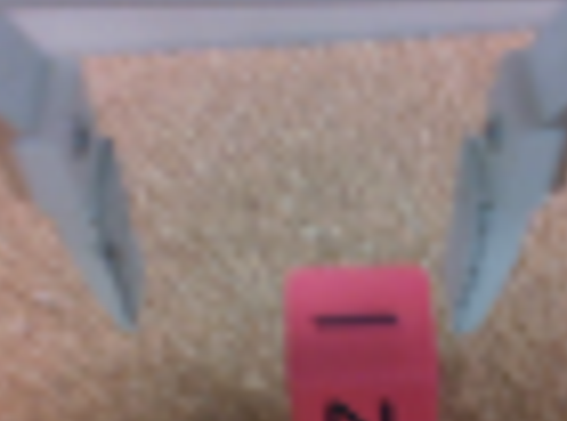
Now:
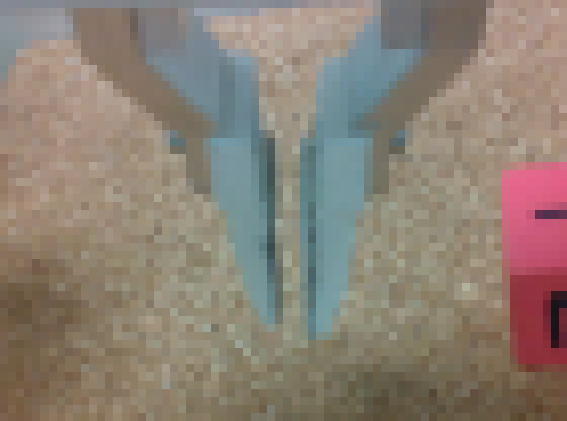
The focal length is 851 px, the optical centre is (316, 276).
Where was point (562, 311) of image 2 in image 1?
[340, 417]
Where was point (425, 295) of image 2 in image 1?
[214, 389]
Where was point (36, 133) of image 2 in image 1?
out of view
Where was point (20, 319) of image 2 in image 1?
out of view
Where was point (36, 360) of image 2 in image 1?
out of view
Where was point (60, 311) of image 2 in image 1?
out of view
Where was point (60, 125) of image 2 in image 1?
out of view
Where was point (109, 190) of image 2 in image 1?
out of view
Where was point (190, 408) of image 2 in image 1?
out of view
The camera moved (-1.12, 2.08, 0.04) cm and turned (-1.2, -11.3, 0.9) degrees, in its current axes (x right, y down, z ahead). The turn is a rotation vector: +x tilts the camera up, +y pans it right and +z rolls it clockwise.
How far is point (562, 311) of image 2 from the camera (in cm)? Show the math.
Same point in image 1: (340, 417)
Lens distortion: small
With the camera's turn undone = (340, 417) rotated by (1.2, 11.3, -0.9) degrees = (513, 400)
Shift in y = 400 - 311 = 89 px
Pixels from centre = 400 - 276 = 124 px
Depth = (focal length * move down - pixels from centre * move ahead) / shift = (851 * 2.08 - 124 * 0.04) / 89 = (1770.08 - 4.96) / 89 = 1765.12 / 89 = 19.8 cm
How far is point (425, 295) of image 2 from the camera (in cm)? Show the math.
Same point in image 1: (214, 389)
Lens distortion: small
With the camera's turn undone = (214, 389) rotated by (1.2, 11.3, -0.9) degrees = (384, 371)
Shift in y = 371 - 295 = 76 px
Pixels from centre = 371 - 276 = 95 px
Depth = (focal length * move down - pixels from centre * move ahead) / shift = (851 * 2.08 - 95 * 0.04) / 76 = (1770.08 - 3.8) / 76 = 1766.28 / 76 = 23.2 cm
